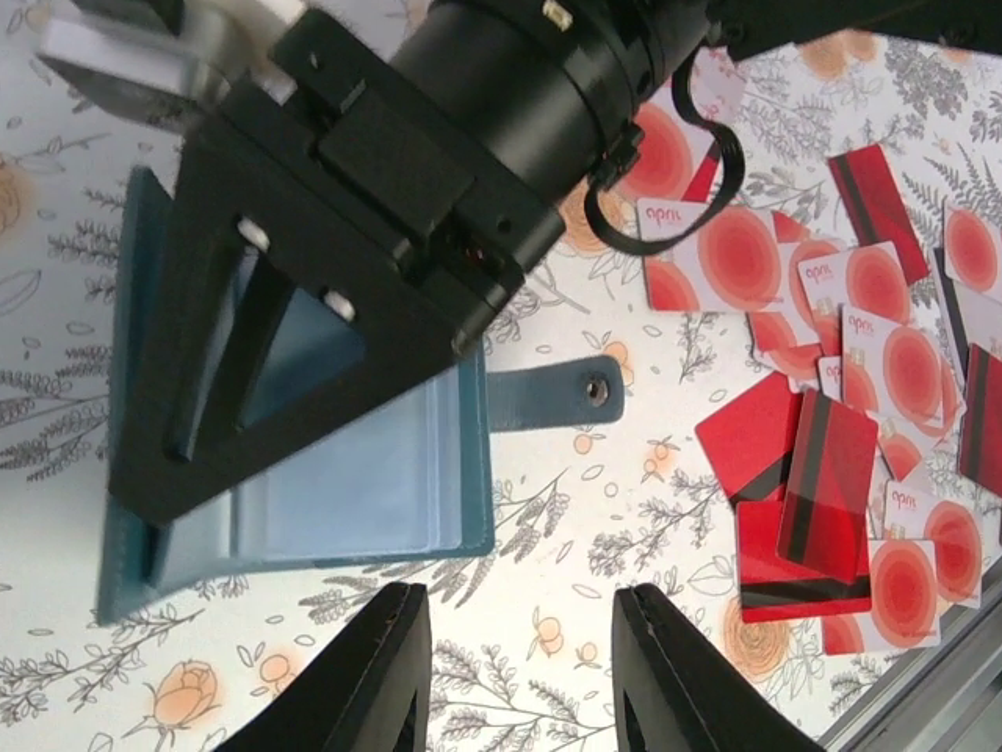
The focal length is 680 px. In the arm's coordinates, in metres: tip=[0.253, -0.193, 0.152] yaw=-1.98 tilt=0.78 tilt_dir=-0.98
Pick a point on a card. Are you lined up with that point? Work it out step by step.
Card: pixel (902, 625)
Going straight down, the gripper lands at: (319, 558)
Gap right in the image ≈ 0.293 m
Gap up in the image ≈ -0.047 m
Image right, in the arm's axes = (cos(yaw), sin(yaw)) = (cos(-1.98), sin(-1.98)) = (-0.398, -0.917)
Image up, in the arm's axes = (-sin(yaw), cos(yaw)) = (0.917, -0.398)
Move = gap right · image right + gap up · image up = 0.293 · (-0.398, -0.917) + (-0.047) · (0.917, -0.398) = (-0.160, -0.250) m
Goal = tip + move = (0.253, -0.193) + (-0.160, -0.250) = (0.093, -0.443) m
Length of the move = √((-0.160)² + (-0.250)²) = 0.297 m
Lined up (within 0.02 m)? 0.297 ≥ 0.02, so no
